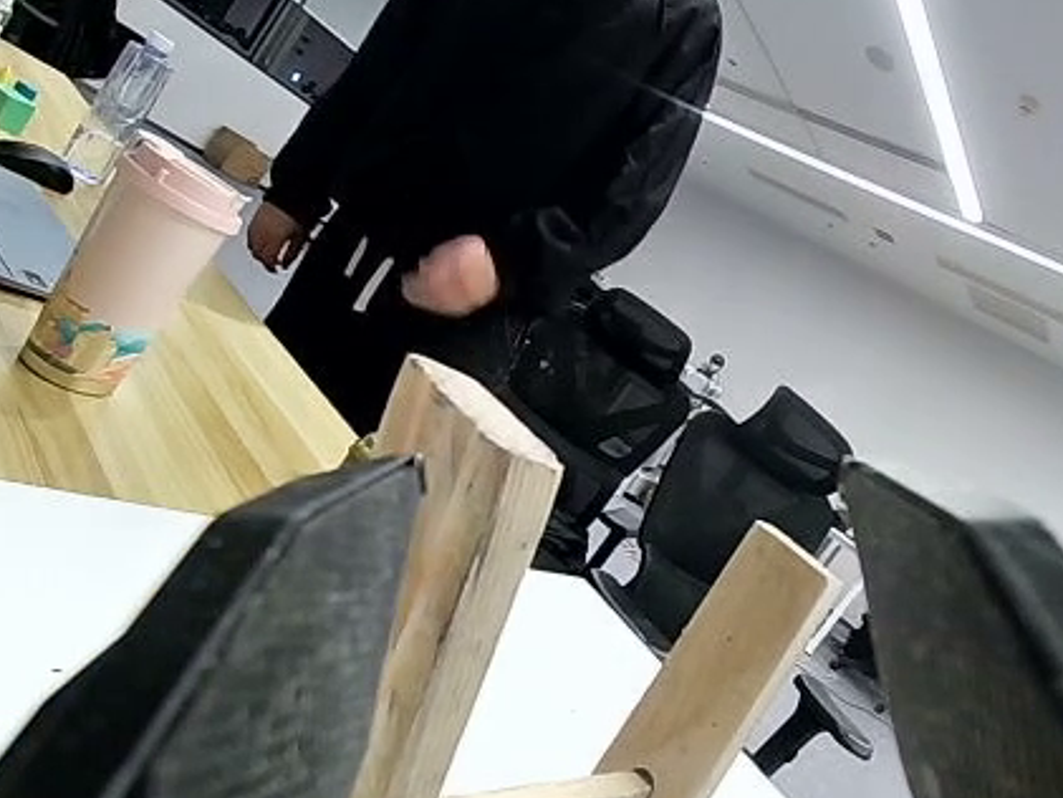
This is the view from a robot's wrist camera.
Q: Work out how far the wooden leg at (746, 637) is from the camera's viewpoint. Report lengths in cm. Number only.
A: 26.0
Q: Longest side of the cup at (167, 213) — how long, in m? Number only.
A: 0.193
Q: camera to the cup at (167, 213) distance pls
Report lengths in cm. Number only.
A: 55.9
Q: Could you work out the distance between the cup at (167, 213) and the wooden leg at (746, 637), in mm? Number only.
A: 523
